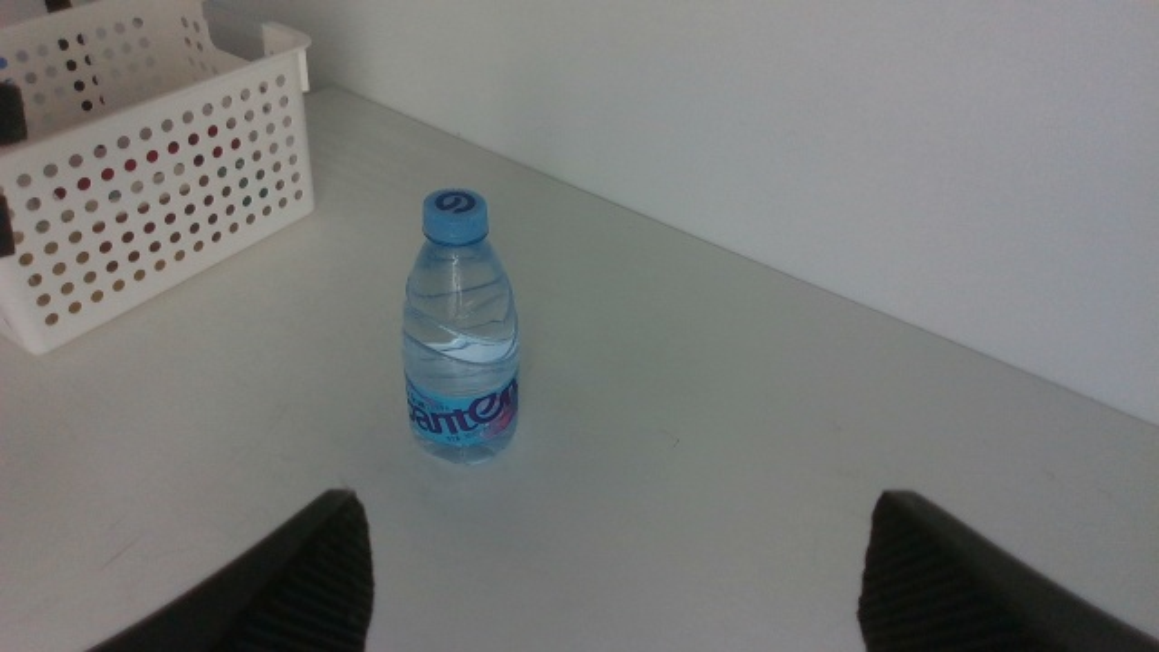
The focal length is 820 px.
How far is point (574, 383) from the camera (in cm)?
54.2
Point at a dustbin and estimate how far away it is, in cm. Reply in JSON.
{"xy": [154, 182], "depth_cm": 53.3}
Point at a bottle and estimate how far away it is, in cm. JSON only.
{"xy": [462, 335], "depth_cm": 41.3}
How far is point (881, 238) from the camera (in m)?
0.587
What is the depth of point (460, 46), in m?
0.729
